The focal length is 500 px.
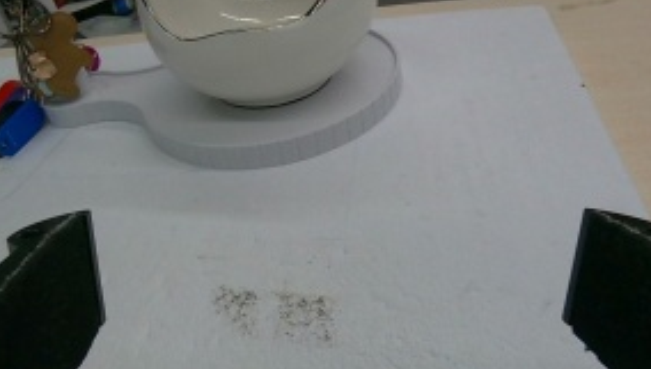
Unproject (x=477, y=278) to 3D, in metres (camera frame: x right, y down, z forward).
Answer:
(0.058, 0.037, 0.196)

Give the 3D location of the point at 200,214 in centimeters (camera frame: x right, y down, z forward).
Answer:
(-6.3, 1.5, 24.5)

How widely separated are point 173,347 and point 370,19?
19.9 cm

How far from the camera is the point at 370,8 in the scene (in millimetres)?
276

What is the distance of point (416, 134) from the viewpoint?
279mm

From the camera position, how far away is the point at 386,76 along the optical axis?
308mm

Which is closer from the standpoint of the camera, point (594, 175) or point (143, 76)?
point (594, 175)

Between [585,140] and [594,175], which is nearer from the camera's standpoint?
[594,175]

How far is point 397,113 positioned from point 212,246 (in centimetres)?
13.7

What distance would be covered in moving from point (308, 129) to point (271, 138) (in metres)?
0.02

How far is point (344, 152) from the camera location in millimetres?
272

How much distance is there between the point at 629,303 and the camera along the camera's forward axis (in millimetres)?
82

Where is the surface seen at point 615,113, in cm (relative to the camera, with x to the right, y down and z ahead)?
(15.7, -3.8, 28.9)

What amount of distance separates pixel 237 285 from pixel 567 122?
18.9 cm

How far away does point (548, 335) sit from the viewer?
17.4 cm

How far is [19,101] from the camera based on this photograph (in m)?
0.33

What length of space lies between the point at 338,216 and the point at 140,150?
0.14m

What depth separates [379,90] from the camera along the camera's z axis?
295mm

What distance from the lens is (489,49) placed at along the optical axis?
34.8 cm

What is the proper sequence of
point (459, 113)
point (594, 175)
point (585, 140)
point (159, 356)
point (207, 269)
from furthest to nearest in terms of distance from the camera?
1. point (459, 113)
2. point (585, 140)
3. point (594, 175)
4. point (207, 269)
5. point (159, 356)

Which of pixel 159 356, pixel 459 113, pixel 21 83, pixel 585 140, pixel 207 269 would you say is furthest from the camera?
pixel 21 83

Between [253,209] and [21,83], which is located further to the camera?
[21,83]

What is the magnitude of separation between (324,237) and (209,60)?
10.7 cm
